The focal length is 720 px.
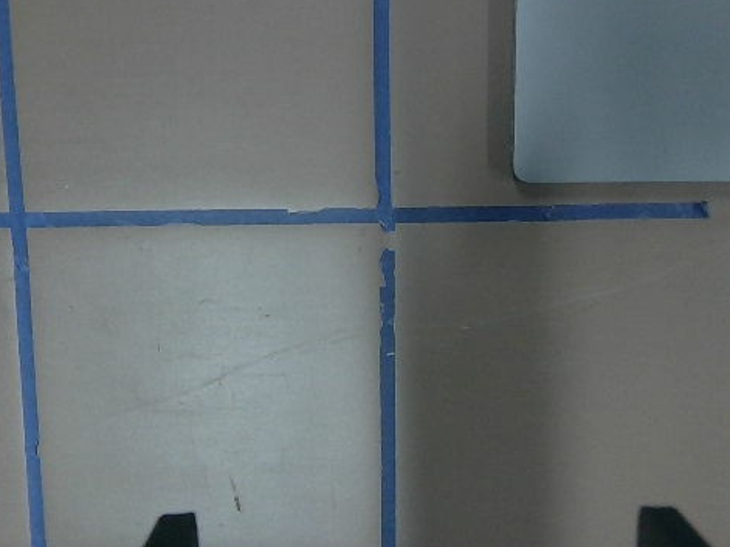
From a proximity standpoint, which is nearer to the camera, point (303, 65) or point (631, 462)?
point (303, 65)

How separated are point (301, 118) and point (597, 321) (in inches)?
9.18

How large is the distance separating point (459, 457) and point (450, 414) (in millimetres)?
31

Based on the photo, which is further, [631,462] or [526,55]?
[631,462]

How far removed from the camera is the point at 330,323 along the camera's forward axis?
0.475 meters

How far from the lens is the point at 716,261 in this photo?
46.3 cm

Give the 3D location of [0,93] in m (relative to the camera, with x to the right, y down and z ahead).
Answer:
(-0.235, -0.116, 0.459)

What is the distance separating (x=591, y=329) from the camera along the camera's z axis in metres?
0.471

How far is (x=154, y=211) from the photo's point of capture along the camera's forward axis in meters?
0.467

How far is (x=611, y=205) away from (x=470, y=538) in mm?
243

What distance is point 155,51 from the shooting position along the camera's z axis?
1.487ft

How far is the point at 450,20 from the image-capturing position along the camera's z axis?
44.7 centimetres

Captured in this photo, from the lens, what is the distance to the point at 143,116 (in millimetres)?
459

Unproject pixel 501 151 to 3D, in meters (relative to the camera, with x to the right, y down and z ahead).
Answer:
(0.087, -0.078, 0.457)

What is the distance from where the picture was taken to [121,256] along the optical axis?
472 millimetres

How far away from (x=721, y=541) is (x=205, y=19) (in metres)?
0.486

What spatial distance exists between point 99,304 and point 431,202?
230 millimetres

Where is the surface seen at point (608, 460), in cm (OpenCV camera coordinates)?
(16.3, 12.6, 48.3)

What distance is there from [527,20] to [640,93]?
84 millimetres

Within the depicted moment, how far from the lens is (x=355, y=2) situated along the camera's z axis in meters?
0.446
